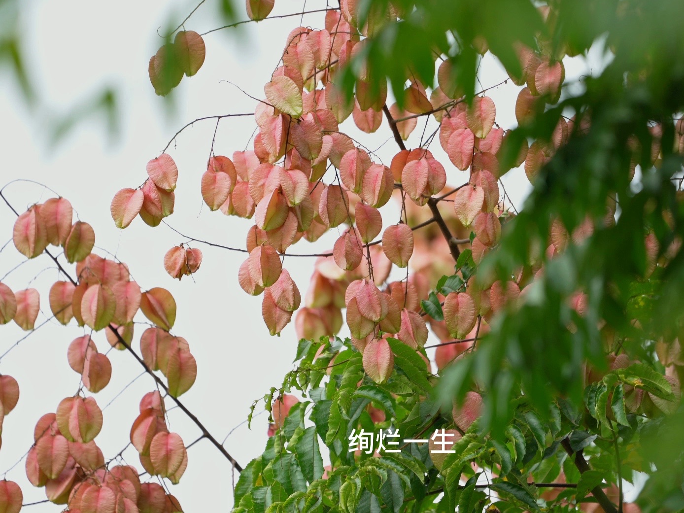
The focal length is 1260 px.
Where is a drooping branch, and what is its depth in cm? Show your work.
Position in the image: (431, 200)
Endpoints: (383, 105), (457, 258)
Size in pixels = sqrt((457 - 383)^2 + (258 - 105)^2) = 170 px
Real size ≈ 18.7 cm
Distance = focal length * real size / size in pixels = 1260 * 18.7 / 170 = 138.6 cm
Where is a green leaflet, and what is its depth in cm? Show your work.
Position in the image: (308, 453)
Endpoints: (301, 428), (314, 480)
Size in pixels = sqrt((314 - 301)^2 + (480 - 428)^2) = 54 px
Real size ≈ 5.3 cm
Distance = focal length * real size / size in pixels = 1260 * 5.3 / 54 = 123.7 cm
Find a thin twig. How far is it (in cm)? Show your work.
Position in the image: (264, 19)
Endpoints: (199, 34), (336, 9)
Size in pixels = sqrt((336 - 199)^2 + (34 - 9)^2) = 139 px
Real size ≈ 13.9 cm
Distance = focal length * real size / size in pixels = 1260 * 13.9 / 139 = 126.0 cm
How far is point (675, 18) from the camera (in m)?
0.728
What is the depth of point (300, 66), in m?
1.243
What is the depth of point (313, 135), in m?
1.190
